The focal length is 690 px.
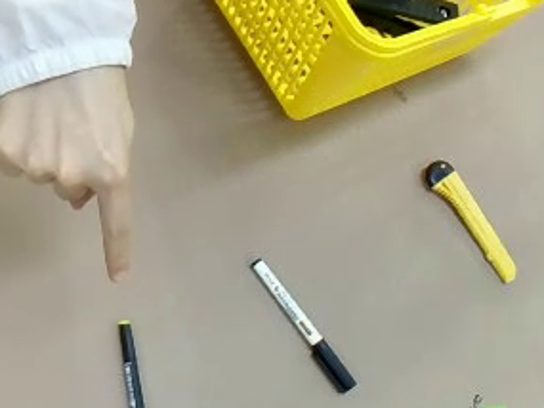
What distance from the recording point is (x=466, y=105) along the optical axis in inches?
29.62

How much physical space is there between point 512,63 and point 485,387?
1.321 ft

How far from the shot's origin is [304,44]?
0.560m

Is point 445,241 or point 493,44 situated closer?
point 445,241

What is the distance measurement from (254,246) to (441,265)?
19.3 cm

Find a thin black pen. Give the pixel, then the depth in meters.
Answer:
(134,403), 0.508 meters

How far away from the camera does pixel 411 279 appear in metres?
0.644

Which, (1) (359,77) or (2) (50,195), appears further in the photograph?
(1) (359,77)

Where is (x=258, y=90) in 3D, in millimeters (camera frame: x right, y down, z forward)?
(-12, -109, 660)

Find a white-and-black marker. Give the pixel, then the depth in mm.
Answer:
[302,325], 580 mm

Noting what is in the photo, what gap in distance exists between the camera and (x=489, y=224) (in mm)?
702

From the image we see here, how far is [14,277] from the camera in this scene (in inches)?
20.36

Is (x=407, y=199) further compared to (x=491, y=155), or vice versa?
(x=491, y=155)

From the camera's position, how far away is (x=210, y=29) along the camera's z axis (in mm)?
667

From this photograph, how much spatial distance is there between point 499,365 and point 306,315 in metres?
0.212

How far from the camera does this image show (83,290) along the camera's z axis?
0.534 meters

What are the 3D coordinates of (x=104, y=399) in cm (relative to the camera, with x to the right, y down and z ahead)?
(-12.9, 15.1, 50.8)

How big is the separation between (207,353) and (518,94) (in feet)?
1.624

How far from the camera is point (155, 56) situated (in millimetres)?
634

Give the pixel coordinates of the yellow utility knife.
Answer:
[468, 220]
